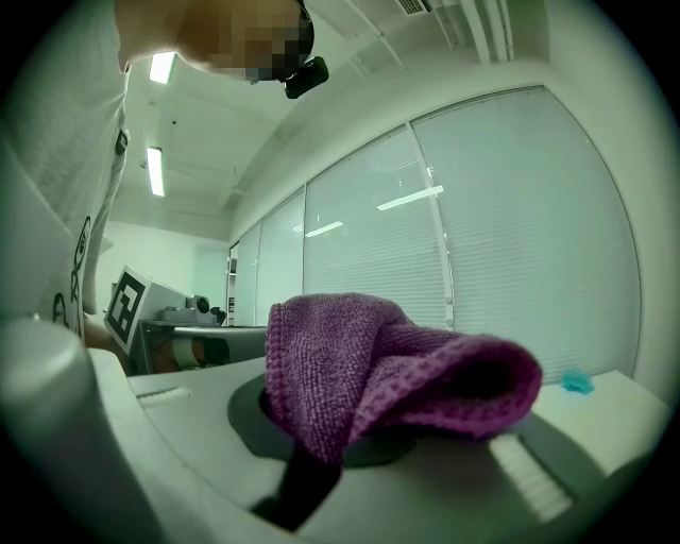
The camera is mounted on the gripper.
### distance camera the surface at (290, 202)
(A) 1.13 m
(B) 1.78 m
(B)

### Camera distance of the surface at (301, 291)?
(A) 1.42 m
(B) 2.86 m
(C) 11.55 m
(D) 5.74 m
(A)

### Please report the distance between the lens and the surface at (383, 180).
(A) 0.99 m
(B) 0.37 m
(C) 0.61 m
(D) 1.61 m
(A)

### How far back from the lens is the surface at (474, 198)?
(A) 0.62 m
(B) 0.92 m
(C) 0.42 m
(A)

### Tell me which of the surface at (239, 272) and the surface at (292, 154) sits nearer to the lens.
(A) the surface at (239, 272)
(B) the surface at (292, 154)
(B)

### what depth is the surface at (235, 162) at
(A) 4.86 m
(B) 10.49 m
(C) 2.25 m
(C)

